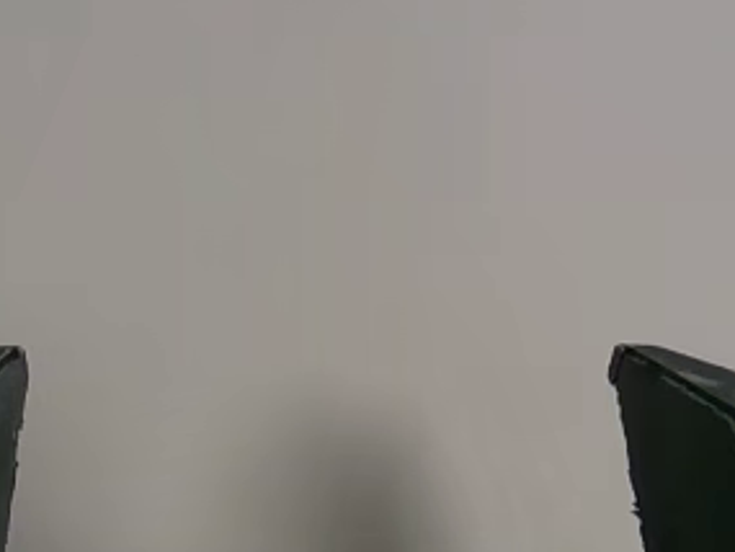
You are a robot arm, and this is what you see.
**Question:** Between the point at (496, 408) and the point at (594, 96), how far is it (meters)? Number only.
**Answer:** 0.094

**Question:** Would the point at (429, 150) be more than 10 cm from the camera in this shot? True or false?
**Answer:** True

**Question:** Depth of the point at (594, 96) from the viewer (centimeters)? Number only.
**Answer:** 25.9

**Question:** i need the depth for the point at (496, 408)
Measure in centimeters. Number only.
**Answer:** 20.3

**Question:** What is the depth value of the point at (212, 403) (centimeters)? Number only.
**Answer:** 19.8

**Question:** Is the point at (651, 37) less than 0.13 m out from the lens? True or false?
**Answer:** False

